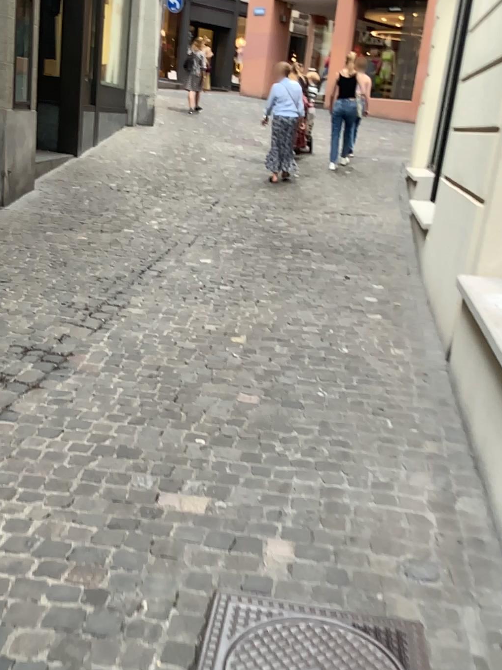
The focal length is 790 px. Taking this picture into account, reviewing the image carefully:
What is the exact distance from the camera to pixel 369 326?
4.94m

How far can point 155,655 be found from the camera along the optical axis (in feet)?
6.48

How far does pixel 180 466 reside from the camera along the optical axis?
9.80ft

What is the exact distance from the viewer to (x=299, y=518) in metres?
2.70

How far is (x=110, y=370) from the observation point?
12.8ft

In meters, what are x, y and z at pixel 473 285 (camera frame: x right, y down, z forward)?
(1.10, -0.24, 3.91)

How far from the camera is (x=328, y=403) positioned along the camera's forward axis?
373 cm

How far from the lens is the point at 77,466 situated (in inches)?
115

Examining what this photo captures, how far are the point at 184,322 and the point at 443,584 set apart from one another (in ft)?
8.72

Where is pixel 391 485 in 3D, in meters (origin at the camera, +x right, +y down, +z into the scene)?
(0.54, 0.57, 3.00)

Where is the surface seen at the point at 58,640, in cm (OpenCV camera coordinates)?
(-49, 78, 199)

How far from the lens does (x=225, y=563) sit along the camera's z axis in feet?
7.85

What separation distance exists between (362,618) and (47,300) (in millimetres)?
3310

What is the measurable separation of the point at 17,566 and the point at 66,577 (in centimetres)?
15

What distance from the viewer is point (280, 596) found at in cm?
227
